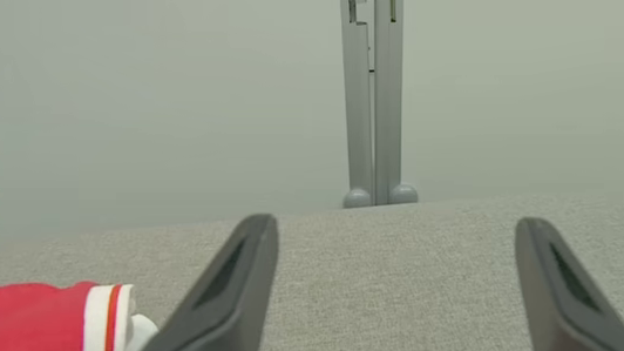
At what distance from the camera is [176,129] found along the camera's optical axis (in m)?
0.755

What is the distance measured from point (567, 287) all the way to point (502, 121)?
74.0 cm

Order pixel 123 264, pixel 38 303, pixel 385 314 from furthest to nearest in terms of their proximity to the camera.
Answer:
1. pixel 123 264
2. pixel 385 314
3. pixel 38 303

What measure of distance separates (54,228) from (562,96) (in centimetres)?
71.2

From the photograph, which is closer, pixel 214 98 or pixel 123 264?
pixel 123 264

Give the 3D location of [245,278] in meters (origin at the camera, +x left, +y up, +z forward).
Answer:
(0.010, -0.016, 0.087)

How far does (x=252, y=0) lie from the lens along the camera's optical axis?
2.300ft

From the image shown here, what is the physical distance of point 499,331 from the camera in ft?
0.998

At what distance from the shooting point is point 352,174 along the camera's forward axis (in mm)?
799

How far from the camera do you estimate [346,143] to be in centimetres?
78.0

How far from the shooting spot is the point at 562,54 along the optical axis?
748mm

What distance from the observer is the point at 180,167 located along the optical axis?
2.545 ft

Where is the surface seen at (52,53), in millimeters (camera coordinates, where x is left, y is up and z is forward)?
(300, 142, 708)

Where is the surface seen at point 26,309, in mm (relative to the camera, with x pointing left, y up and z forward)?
(123, -58, 259)

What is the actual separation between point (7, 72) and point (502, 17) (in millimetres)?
606

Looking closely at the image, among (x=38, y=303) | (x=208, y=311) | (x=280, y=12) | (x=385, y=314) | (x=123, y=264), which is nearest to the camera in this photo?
(x=208, y=311)

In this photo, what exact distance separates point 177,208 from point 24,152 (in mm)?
196

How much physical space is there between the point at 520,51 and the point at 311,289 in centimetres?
53.0

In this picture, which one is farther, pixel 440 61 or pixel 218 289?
pixel 440 61

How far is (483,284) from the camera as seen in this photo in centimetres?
34.6

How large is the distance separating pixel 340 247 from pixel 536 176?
1.674ft

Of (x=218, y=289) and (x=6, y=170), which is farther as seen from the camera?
(x=6, y=170)

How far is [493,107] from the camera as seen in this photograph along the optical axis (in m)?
0.772
